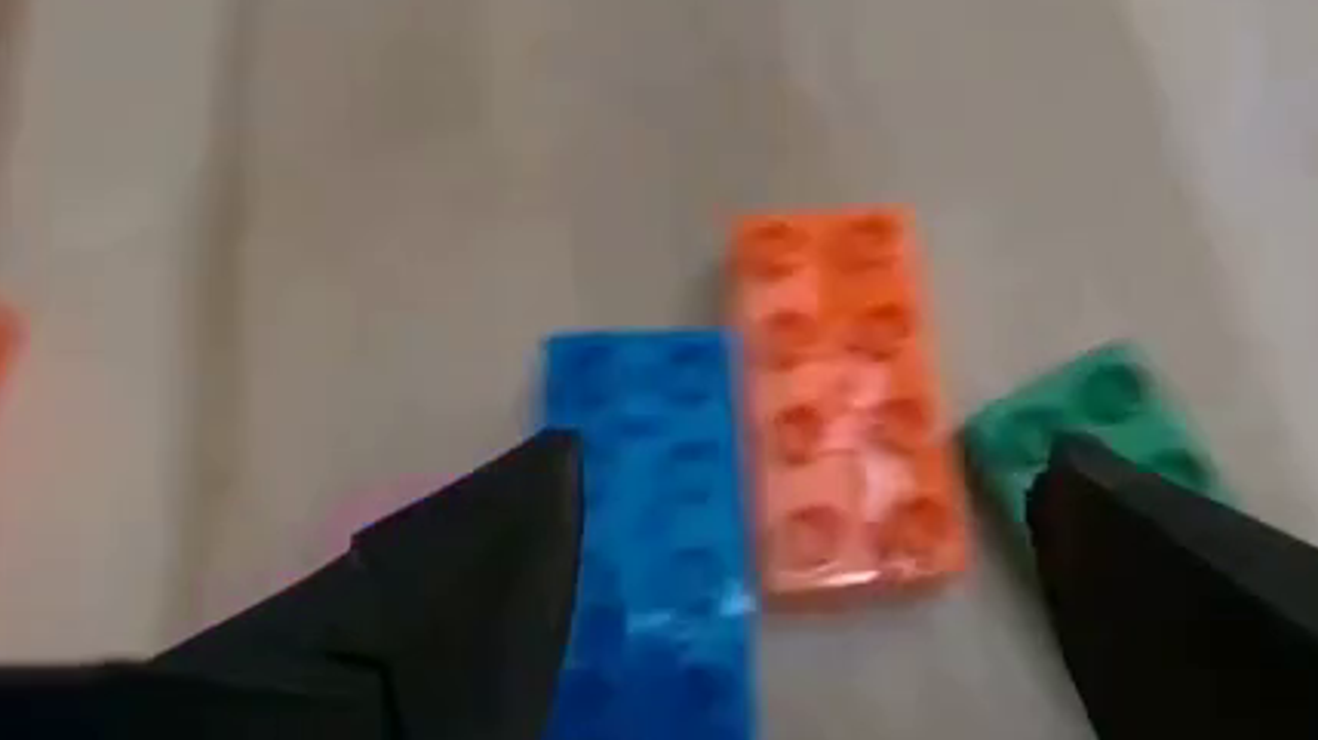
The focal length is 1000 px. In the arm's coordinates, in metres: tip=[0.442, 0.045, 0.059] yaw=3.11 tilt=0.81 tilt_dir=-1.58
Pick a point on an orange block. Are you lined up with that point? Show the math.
Orange block: pixel (858, 489)
Where the gripper would land if it went straight down: (796, 550)
Gap right in the image ≈ 0.011 m
Gap up in the image ≈ 0.009 m
Image right, in the arm's axes = (cos(yaw), sin(yaw)) = (cos(3.11), sin(3.11)) = (-1.000, 0.032)
Image up, in the arm's axes = (-sin(yaw), cos(yaw)) = (-0.032, -1.000)
Move = gap right * image right + gap up * image up = 0.011 * (-1.000, 0.032) + 0.009 * (-0.032, -1.000) = (-0.011, -0.009) m
New position = tip + move = (0.442, 0.045) + (-0.011, -0.009) = (0.431, 0.036) m
Length of the move = sqrt((-0.011)^2 + (-0.009)^2) = 0.014 m
Lined up (within 0.02 m)? 0.014 < 0.02, so yes
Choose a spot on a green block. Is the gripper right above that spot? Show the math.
Green block: pixel (1098, 397)
Where the gripper would land if it went straight down: (796, 550)
Gap right in the image ≈ 0.050 m
Gap up in the image ≈ 0.025 m
Image right, in the arm's axes = (cos(yaw), sin(yaw)) = (cos(3.11), sin(3.11)) = (-1.000, 0.032)
Image up, in the arm's axes = (-sin(yaw), cos(yaw)) = (-0.032, -1.000)
Move = gap right * image right + gap up * image up = 0.050 * (-1.000, 0.032) + 0.025 * (-0.032, -1.000) = (-0.051, -0.023) m
New position = tip + move = (0.442, 0.045) + (-0.051, -0.023) = (0.391, 0.022) m
Length of the move = sqrt((-0.051)^2 + (-0.023)^2) = 0.056 m
Lined up (within 0.02 m)? 0.056 >= 0.02, so no
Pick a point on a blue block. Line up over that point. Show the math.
Blue block: pixel (652, 692)
Where the gripper would land if it went straight down: (796, 550)
Gap right in the image ≈ -0.020 m
Gap up in the image ≈ -0.020 m
Image right, in the arm's axes = (cos(yaw), sin(yaw)) = (cos(3.11), sin(3.11)) = (-1.000, 0.032)
Image up, in the arm's axes = (-sin(yaw), cos(yaw)) = (-0.032, -1.000)
Move = gap right * image right + gap up * image up = -0.020 * (-1.000, 0.032) + (-0.020) * (-0.032, -1.000) = (0.021, 0.019) m
New position = tip + move = (0.442, 0.045) + (0.021, 0.019) = (0.463, 0.064) m
Length of the move = sqrt(0.021^2 + 0.019^2) = 0.028 m
Lined up already (within 0.02 m)? 0.028 >= 0.02, so no
